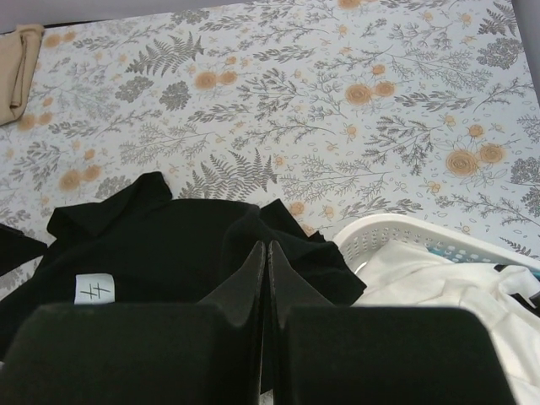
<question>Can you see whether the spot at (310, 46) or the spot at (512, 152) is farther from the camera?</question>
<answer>Farther: the spot at (310, 46)</answer>
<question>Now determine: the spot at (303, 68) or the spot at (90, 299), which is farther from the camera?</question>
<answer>That would be the spot at (303, 68).</answer>
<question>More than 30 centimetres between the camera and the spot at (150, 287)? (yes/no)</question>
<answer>yes</answer>
